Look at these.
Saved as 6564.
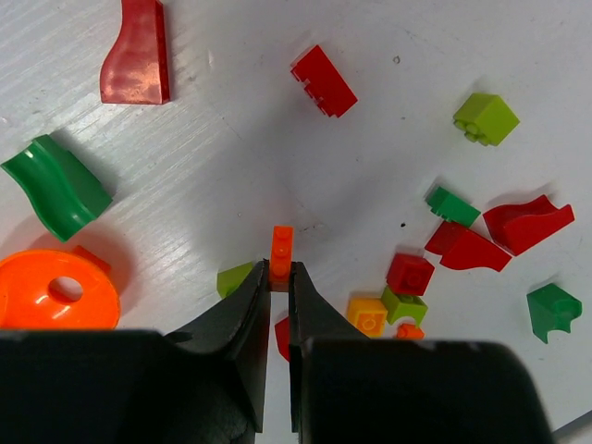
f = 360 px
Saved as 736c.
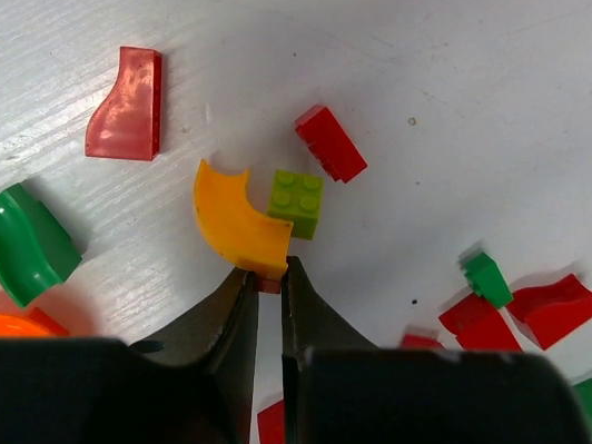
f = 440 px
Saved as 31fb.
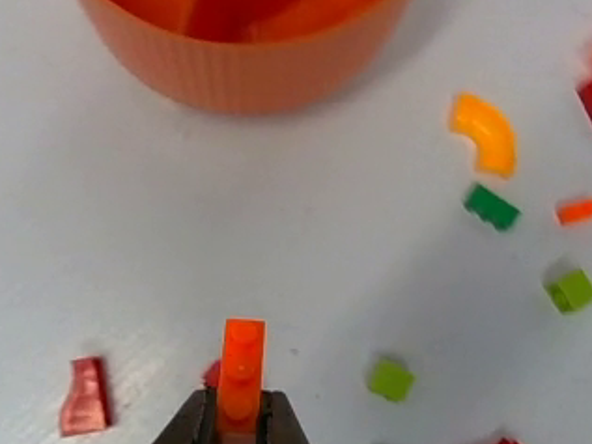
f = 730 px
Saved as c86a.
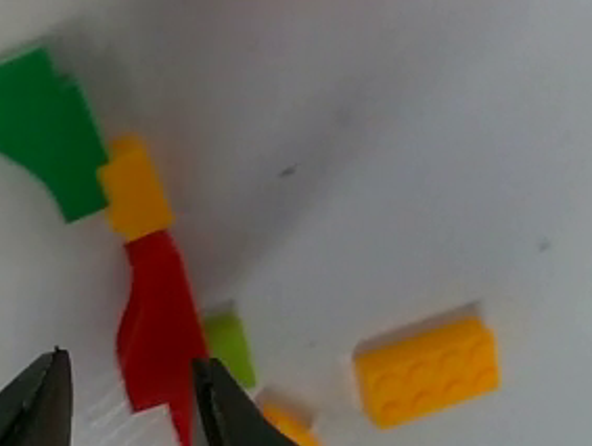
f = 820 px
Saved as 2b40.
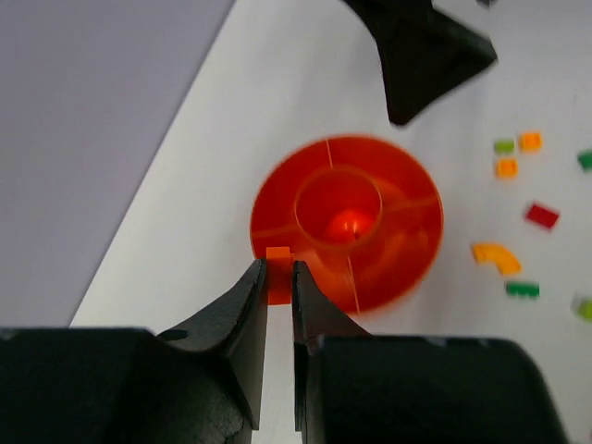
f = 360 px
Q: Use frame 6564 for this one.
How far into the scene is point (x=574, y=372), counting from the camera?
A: 232 mm
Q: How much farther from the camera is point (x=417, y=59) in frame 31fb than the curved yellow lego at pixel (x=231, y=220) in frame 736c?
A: 227 mm
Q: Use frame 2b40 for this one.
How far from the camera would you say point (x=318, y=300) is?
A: 99 mm
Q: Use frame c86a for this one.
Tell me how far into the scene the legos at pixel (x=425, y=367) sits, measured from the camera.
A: 194 mm
